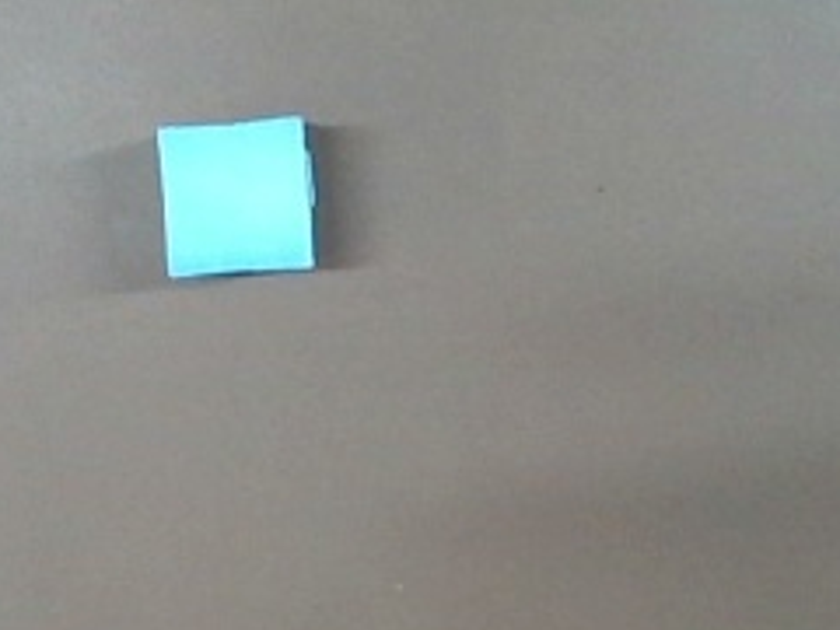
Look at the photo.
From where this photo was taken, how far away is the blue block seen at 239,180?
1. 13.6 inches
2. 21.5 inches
2
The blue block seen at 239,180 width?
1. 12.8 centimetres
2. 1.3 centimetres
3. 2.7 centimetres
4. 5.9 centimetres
4
